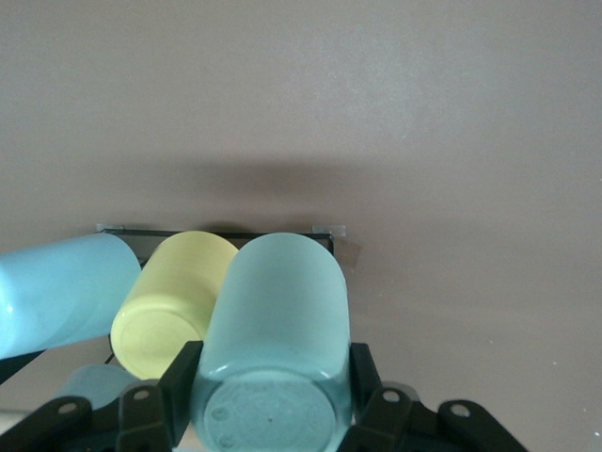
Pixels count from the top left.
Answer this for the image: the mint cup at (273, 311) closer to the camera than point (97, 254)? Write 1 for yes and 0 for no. 1
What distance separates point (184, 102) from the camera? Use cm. Point (184, 102) sits about 31.4cm away.
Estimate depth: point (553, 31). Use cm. Looks like 28.2cm.
